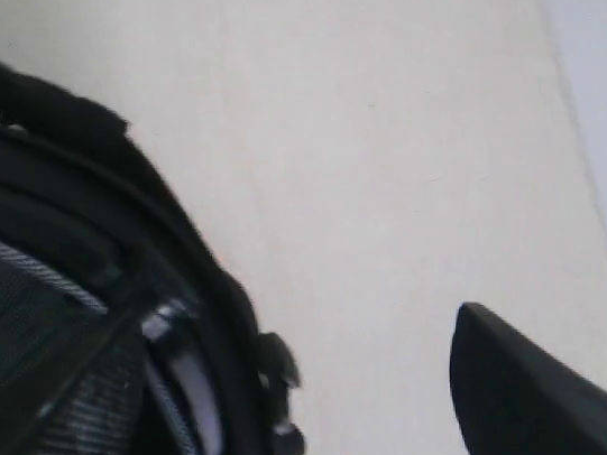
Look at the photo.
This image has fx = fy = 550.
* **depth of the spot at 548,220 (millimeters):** 392
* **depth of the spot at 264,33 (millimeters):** 321
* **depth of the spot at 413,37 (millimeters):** 357
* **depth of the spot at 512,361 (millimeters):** 93
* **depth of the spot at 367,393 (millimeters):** 337
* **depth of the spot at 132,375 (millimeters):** 110
